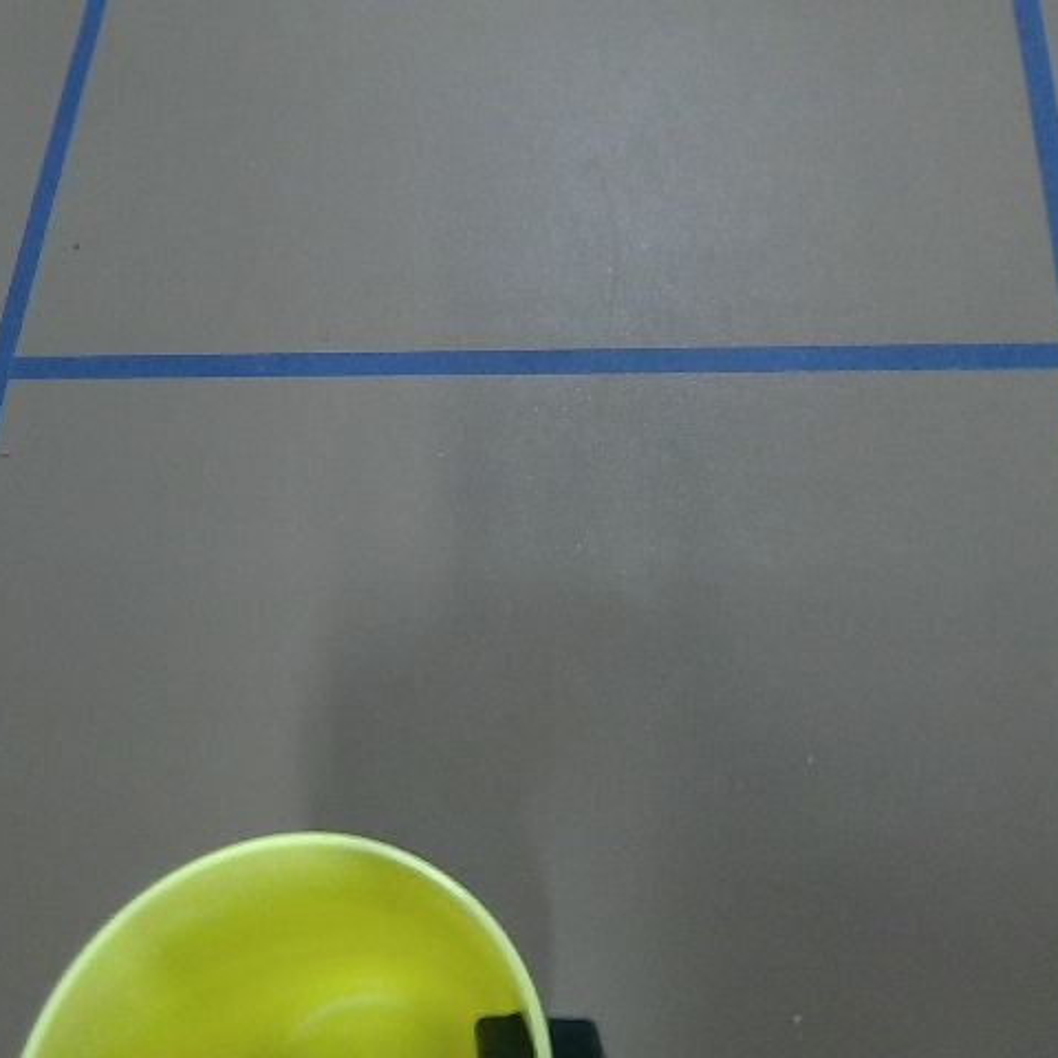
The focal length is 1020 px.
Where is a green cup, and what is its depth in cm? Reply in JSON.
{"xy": [285, 946], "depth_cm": 21.2}
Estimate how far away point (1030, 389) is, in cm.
34.5
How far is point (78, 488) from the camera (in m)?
0.384
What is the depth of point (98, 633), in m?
0.362
